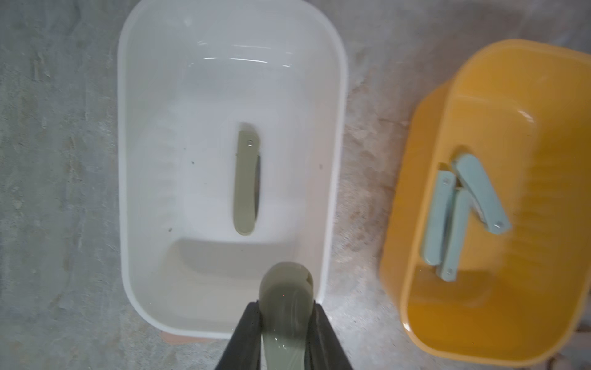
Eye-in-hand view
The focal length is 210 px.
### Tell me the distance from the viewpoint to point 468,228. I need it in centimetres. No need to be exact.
23 centimetres

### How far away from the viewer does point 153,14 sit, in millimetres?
145 millimetres

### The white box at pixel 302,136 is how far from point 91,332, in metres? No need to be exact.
0.31 metres

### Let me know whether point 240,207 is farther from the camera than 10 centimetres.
yes

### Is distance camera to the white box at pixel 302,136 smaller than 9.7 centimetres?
no

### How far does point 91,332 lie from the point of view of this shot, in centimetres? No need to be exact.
23 centimetres

